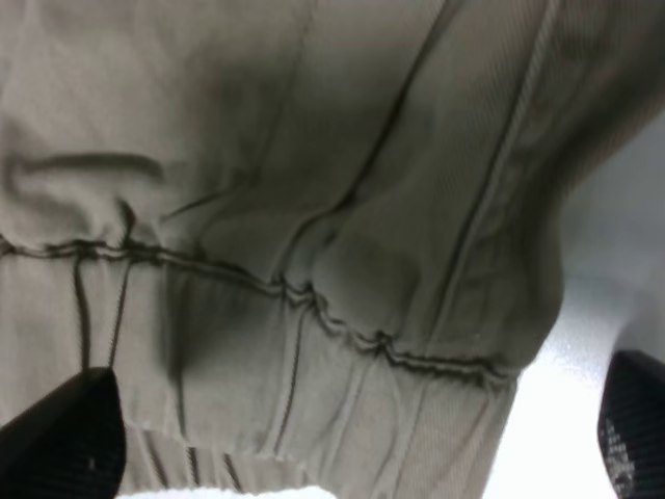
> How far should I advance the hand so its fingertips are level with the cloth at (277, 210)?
Still 1.4 centimetres.
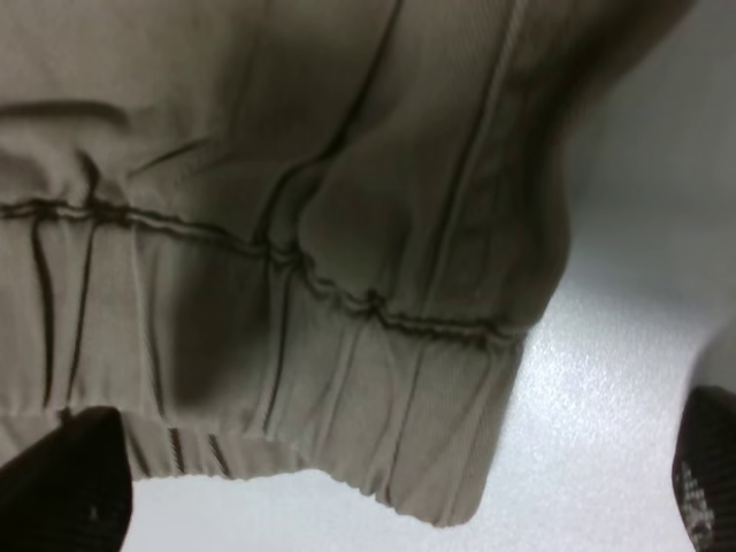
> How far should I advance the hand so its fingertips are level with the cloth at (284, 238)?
Still 1.3 centimetres.
